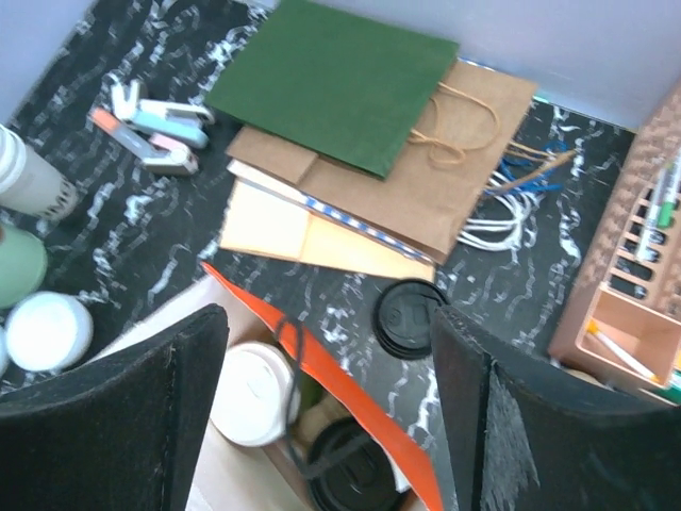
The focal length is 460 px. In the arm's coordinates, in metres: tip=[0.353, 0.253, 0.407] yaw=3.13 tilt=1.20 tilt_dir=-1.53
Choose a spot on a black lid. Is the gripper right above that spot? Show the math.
Black lid: pixel (410, 300)
Going straight down, the gripper lands at: (386, 386)
Offset right in the image ≈ 0.031 m
Offset up in the image ≈ 0.087 m
Image right, in the arm's axes = (cos(yaw), sin(yaw)) = (cos(3.13), sin(3.13)) = (-1.000, 0.012)
Image up, in the arm's axes = (-sin(yaw), cos(yaw)) = (-0.012, -1.000)
Move = offset right × image right + offset up × image up = 0.031 × (-1.000, 0.012) + 0.087 × (-0.012, -1.000) = (-0.032, -0.087) m
Target = tip + move = (0.353, 0.253) + (-0.032, -0.087) = (0.321, 0.166) m
Distance to move = √((-0.032)² + (-0.087)²) = 0.093 m
Lined up (within 0.02 m)? 0.093 ≥ 0.02, so no
